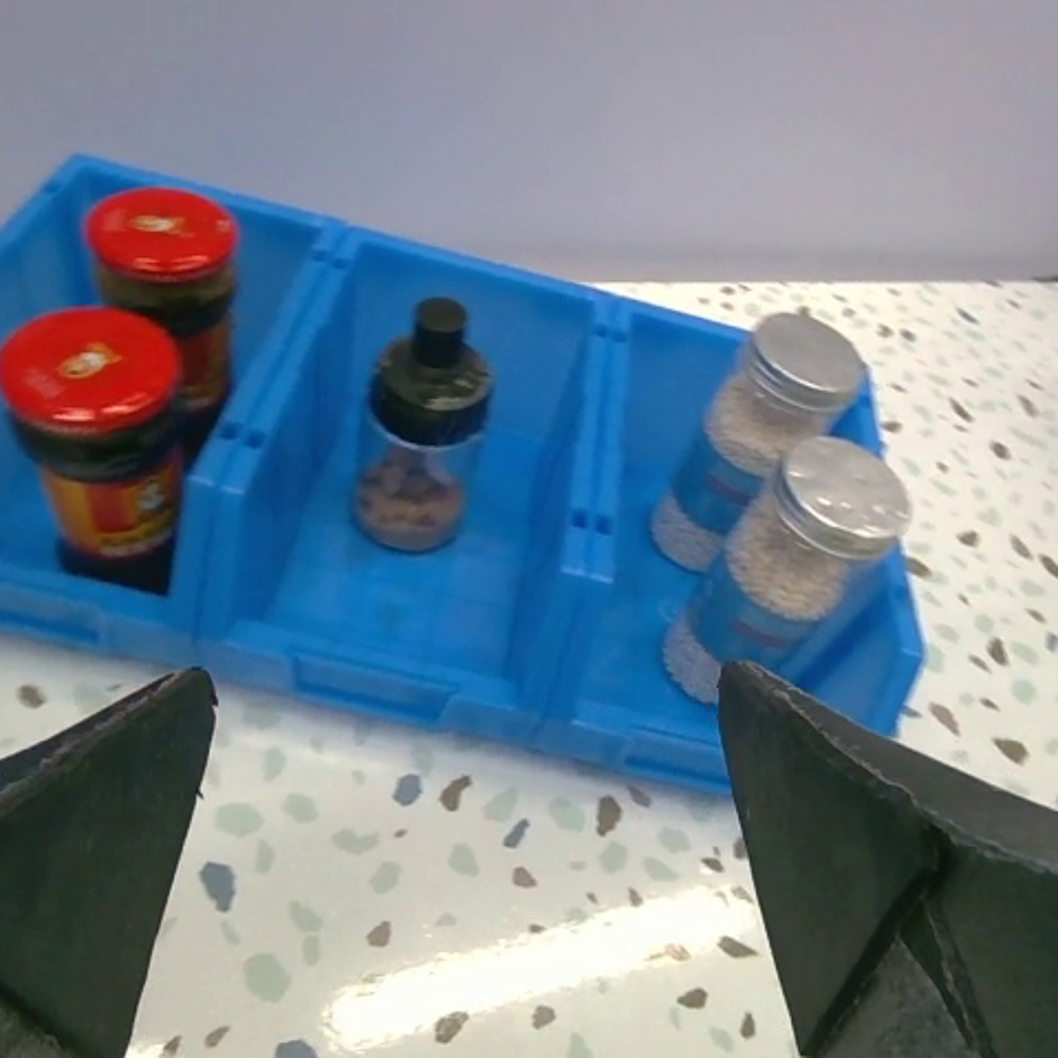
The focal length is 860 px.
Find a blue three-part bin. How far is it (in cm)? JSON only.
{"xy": [351, 618], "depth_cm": 44.3}
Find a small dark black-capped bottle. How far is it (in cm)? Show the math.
Position in the image: (428, 395)
Edges: (364, 413), (481, 435)
Apparent size = sqrt((481 - 364)^2 + (435 - 413)^2) = 119 px
Actual size ≈ 5.7 cm
Distance = focal length * actual size / apparent size = 860 * 5.7 / 119 = 41.2 cm
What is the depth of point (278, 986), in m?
0.34
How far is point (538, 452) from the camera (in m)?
0.54
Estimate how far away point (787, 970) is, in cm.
11.4
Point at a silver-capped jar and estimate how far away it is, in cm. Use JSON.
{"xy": [801, 373], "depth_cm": 40.0}
